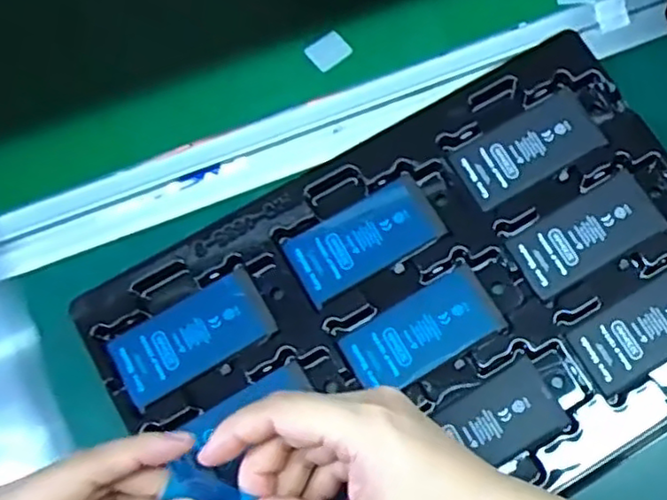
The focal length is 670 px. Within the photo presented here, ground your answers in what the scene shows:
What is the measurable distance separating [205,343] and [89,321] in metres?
0.065

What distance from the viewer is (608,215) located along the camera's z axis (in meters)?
0.364

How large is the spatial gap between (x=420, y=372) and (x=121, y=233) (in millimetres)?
199

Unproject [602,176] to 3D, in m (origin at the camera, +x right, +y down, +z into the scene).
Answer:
(0.155, -0.043, 0.372)

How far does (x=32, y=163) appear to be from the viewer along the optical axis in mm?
461

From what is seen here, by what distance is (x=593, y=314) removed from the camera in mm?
346

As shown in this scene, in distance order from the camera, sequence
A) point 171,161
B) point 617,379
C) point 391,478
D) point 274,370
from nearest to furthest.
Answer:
point 391,478
point 617,379
point 274,370
point 171,161

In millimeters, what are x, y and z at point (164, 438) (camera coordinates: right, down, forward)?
(-69, 81, 296)

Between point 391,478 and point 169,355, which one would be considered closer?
point 391,478

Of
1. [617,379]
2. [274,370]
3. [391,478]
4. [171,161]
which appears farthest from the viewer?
[171,161]

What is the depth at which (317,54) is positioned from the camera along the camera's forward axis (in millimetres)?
452

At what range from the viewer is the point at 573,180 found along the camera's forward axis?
0.376m

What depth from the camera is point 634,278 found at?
0.350 meters

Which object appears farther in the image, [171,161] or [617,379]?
[171,161]

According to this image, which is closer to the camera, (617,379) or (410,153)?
(617,379)

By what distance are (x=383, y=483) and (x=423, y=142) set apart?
0.207 meters

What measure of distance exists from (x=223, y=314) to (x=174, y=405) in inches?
2.17

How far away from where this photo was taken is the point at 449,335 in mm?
360

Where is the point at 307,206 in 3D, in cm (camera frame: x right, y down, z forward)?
(-1.2, -2.3, 39.6)

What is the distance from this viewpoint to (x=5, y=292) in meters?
0.435

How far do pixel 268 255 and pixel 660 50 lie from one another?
26.9 centimetres

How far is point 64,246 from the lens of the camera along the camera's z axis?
1.449ft

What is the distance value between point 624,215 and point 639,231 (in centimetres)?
1.3
